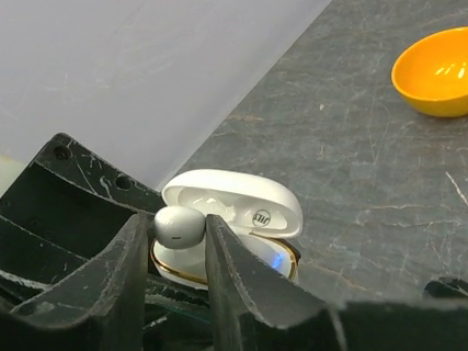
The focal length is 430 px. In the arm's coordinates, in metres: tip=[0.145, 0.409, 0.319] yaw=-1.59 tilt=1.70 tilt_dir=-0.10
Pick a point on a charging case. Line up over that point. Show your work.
Charging case: at (262, 211)
Going straight down, the gripper lands: below the image
Offset right in the image ≈ 0.027 m
Offset up in the image ≈ 0.004 m
Image right, in the arm's axes = (cos(yaw), sin(yaw)) = (cos(-1.59), sin(-1.59)) = (-0.019, -1.000)
Image up, in the arm's axes = (-sin(yaw), cos(yaw)) = (1.000, -0.019)
Move = offset right × image right + offset up × image up = 0.027 × (-0.019, -1.000) + 0.004 × (1.000, -0.019) = (0.003, -0.027) m
Target = tip + move = (0.145, 0.409) + (0.003, -0.027) = (0.148, 0.382) m
Length of the move = √(0.003² + (-0.027)²) = 0.027 m
Lined up already (within 0.02 m)? 0.027 ≥ 0.02, so no
